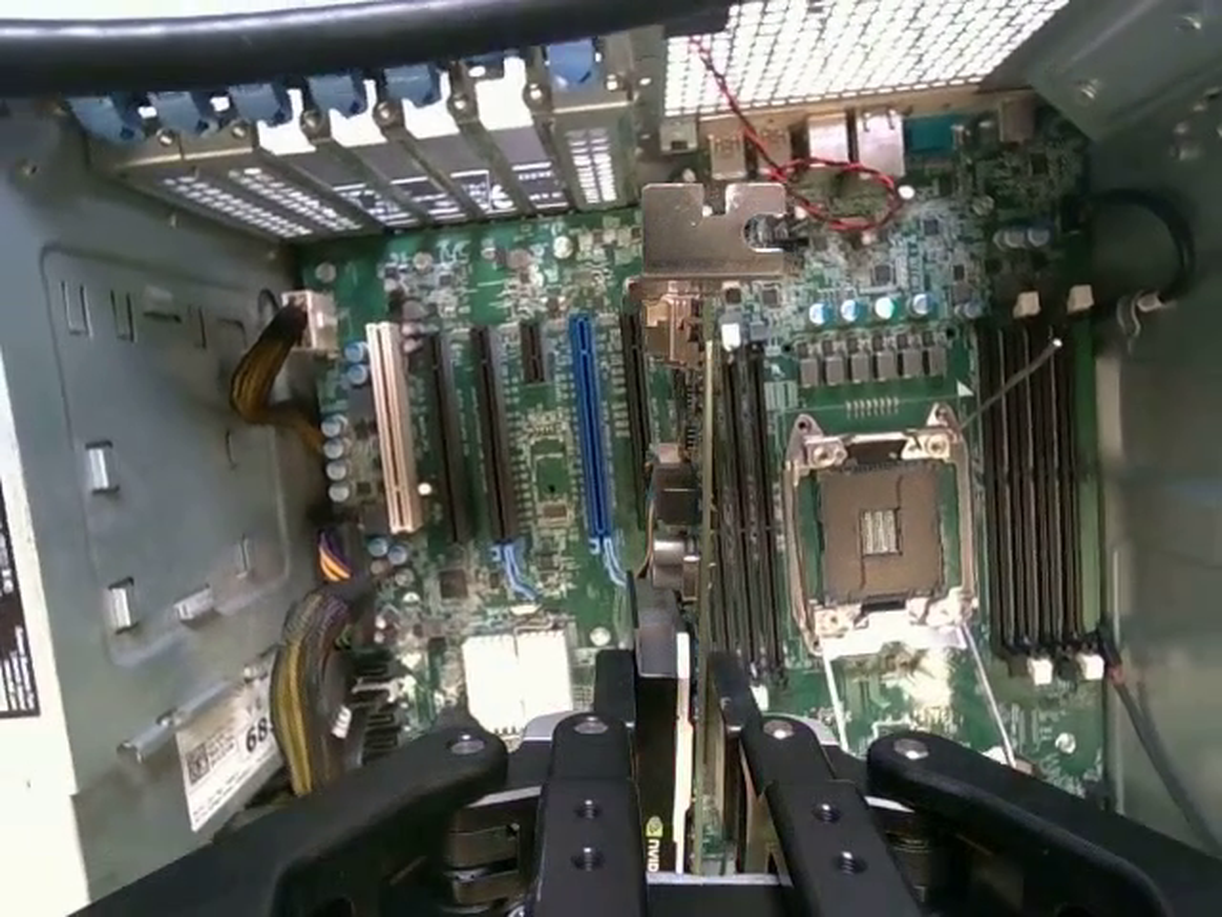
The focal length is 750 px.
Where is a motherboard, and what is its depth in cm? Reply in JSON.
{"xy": [898, 497], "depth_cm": 30.9}
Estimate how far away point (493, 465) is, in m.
0.310
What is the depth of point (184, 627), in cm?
23.1
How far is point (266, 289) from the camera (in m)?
0.299
